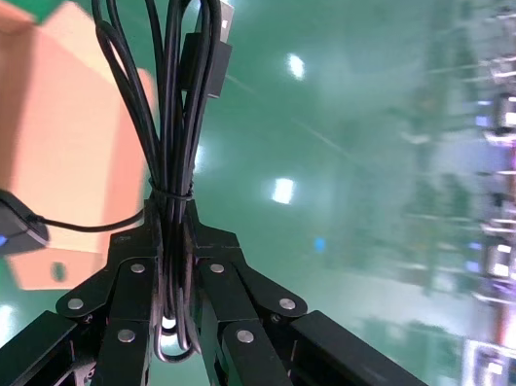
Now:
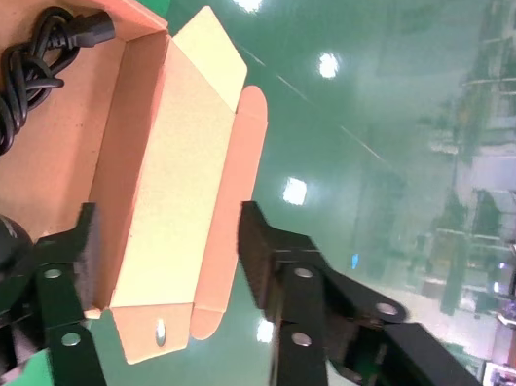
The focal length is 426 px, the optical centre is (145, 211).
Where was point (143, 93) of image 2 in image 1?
[21, 73]
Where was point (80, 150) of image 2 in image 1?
out of view
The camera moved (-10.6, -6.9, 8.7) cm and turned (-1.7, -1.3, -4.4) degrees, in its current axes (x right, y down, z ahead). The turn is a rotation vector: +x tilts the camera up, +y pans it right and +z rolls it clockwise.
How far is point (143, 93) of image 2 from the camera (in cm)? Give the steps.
Match in image 1: (21, 73)
Lens distortion: small
With the camera's turn undone = (21, 73) rotated by (1.7, 1.3, 4.4) degrees = (42, 51)
Shift in x = 42 − 143 = -101 px
Pixels from centre = 42 − 145 = -103 px
Depth = (focal length × move right − pixels from centre × move ahead) / shift = (426 × (-10.6) − (-103) × 8.7) / (-101) = (-4515.6 − (-896.1)) / (-101) = -3619.5 / (-101) = 35.8 cm
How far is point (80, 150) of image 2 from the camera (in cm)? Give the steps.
Match in image 1: out of view, so can't triangulate
Depth by eye ≈ 35.9 cm
